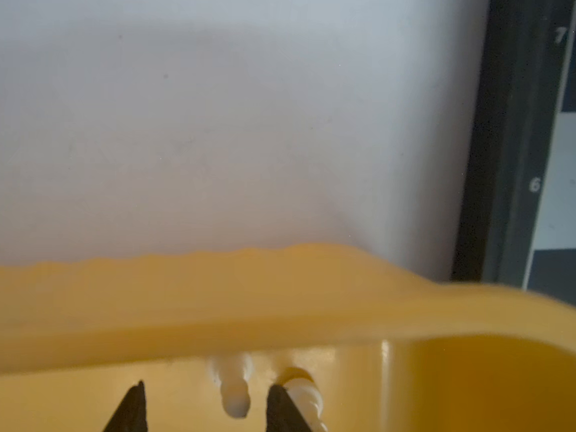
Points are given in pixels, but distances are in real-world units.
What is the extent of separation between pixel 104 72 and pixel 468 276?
126 mm

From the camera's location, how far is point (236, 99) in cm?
10.2

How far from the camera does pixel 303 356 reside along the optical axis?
122 millimetres

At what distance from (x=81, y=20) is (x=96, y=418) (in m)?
0.122

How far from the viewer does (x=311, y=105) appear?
109mm

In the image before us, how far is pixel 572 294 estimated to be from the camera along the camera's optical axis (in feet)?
0.406

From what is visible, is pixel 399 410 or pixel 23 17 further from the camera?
pixel 399 410

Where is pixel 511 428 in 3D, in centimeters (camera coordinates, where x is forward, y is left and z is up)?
(10.1, -5.4, -5.0)

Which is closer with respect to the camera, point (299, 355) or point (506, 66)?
point (506, 66)

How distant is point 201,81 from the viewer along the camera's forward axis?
3.87 inches

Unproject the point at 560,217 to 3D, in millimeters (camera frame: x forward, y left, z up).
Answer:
(117, -74, 0)

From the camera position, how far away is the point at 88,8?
0.085 meters

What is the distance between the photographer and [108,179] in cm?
9.5

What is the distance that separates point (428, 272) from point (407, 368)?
3.2 centimetres

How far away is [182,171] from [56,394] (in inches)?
3.32

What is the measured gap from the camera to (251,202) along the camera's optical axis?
11.0 cm

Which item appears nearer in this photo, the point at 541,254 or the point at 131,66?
the point at 131,66
